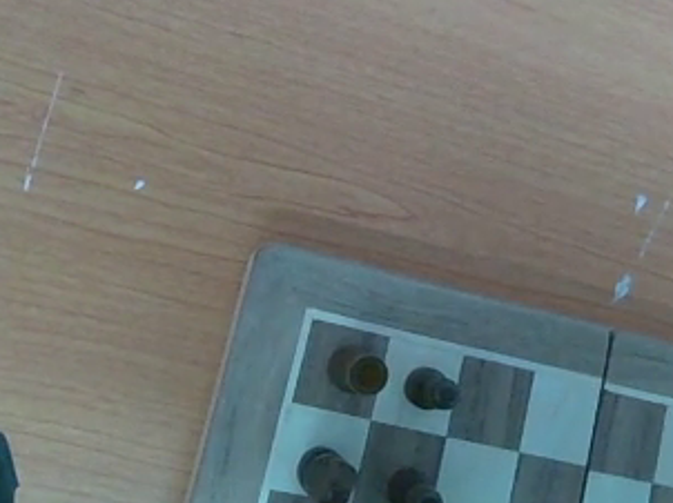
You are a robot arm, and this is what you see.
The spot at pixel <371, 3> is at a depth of 0.355 meters.
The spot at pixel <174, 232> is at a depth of 0.335 meters.
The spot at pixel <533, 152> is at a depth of 0.367 meters.
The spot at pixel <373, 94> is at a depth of 0.354 meters.
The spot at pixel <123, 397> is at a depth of 0.329 meters.
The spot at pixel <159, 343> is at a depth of 0.333 meters.
